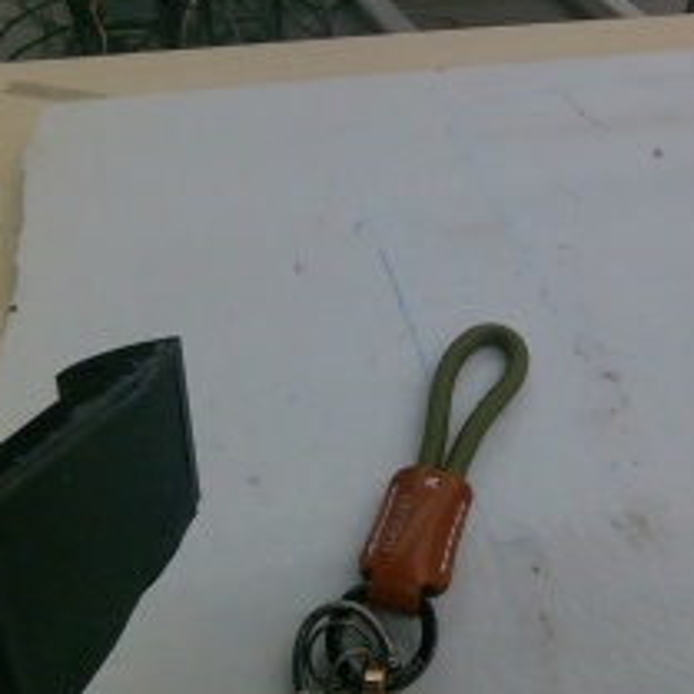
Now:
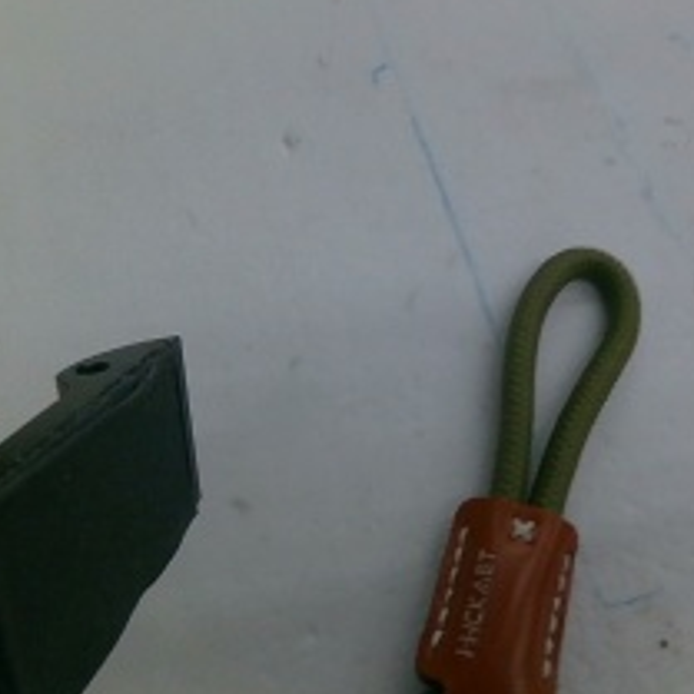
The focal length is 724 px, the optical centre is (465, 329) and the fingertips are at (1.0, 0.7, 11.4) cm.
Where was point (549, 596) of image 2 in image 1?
[448, 524]
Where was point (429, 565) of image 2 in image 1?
[374, 517]
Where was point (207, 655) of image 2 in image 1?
[223, 566]
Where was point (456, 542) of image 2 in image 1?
[390, 495]
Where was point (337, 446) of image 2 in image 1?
[317, 446]
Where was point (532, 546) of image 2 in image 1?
[438, 491]
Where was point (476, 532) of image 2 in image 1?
[402, 486]
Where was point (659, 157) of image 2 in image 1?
[553, 270]
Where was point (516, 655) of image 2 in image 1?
[421, 553]
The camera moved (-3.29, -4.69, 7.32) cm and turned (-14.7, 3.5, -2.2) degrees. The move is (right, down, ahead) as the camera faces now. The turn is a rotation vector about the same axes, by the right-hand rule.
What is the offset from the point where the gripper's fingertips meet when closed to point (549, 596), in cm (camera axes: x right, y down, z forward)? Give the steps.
Same point in image 1: (448, 524)
Lens distortion: small
Corrected for the turn = (448, 524) rotated by (14.7, -3.5, 2.2) degrees = (401, 332)
Shift in y = 332 − 596 = -264 px
Pixels from centre = 332 − 329 = 3 px
Depth = (focal length × move down − pixels from centre × move ahead) ÷ shift = (724 × (-4.69) − 3 × 7.32) ÷ (-264) = (-3395.56 − 21.96) ÷ (-264) = -3417.52 ÷ (-264) = 12.9 cm
Right of the camera = (x − centre x) × depth ÷ focal length = (549 − 465) × 12.9 ÷ 724 = 1.5 cm
Down from the camera = (y − centre y) × depth ÷ focal length = (596 − 329) × 12.9 ÷ 724 = 4.8 cm
Offset = (right, down, depth) − fingertips = (1.5, 4.8, 12.9) − (1.0, 0.7, 11.4) = (0.5, 4.1, 1.5) cm
Is that point where the fingertips would close? no
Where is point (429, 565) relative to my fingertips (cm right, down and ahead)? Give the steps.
Same point in image 1: (374, 517)
Lens distortion: small
Corrected for the turn = (374, 517) rotated by (14.7, -3.5, 2.2) degrees = (329, 324)
Shift in y = 324 − 565 = -241 px
Pixels from centre = 324 − 329 = -5 px
Depth = (focal length × move down − pixels from centre × move ahead) ÷ shift = (724 × (-4.69) − (-5) × 7.32) ÷ (-241) = (-3395.56 − (-36.6)) ÷ (-241) = -3358.96 ÷ (-241) = 13.9 cm
Right of the camera = (x − centre x) × depth ÷ focal length = (429 − 465) × 13.9 ÷ 724 = -0.7 cm
Down from the camera = (y − centre y) × depth ÷ focal length = (565 − 329) × 13.9 ÷ 724 = 4.5 cm
Offset = (right, down, depth) − fingertips = (-0.7, 4.5, 13.9) − (1.0, 0.7, 11.4) = (-1.7, 3.8, 2.5) cm
Is that point where the fingertips would close? no
